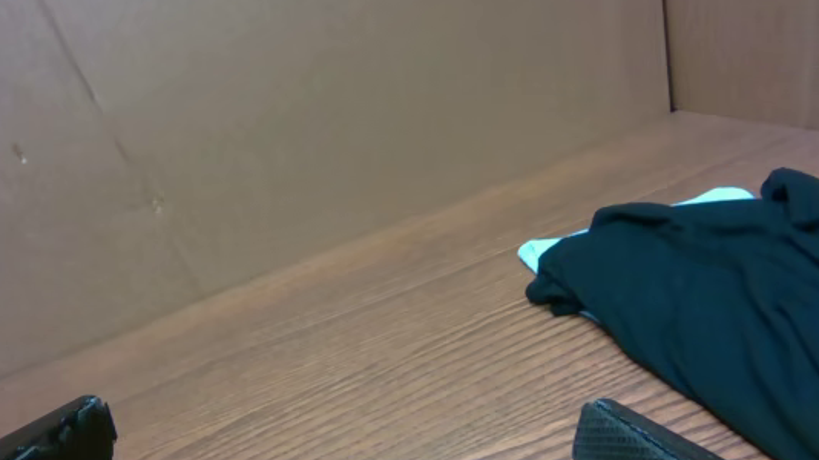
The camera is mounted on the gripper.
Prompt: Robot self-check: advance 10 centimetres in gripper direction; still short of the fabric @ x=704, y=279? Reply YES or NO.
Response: YES

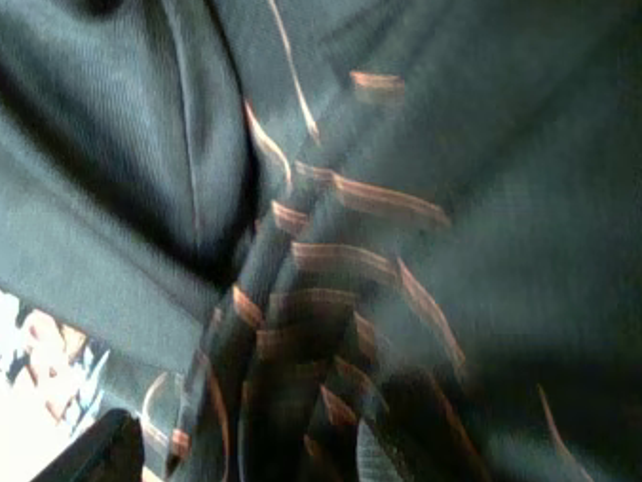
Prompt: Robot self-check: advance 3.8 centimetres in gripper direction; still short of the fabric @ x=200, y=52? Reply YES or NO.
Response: NO

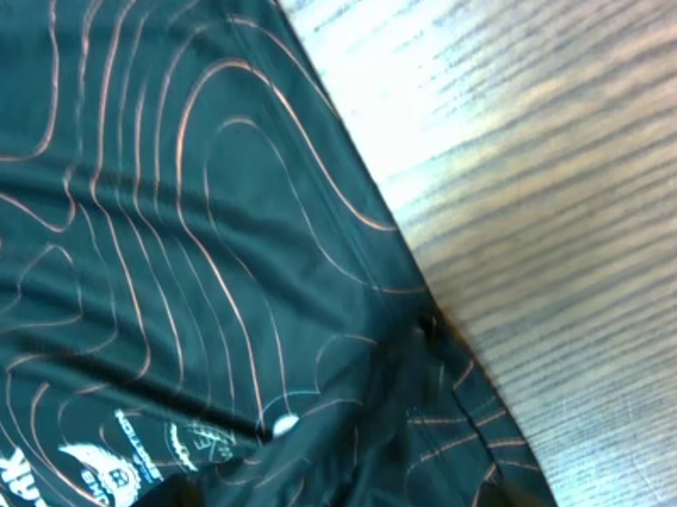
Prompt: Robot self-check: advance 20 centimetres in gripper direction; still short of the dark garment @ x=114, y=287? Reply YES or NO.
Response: NO

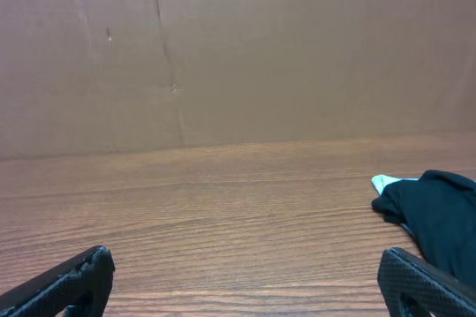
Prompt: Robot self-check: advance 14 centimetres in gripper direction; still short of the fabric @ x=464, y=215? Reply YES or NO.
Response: YES

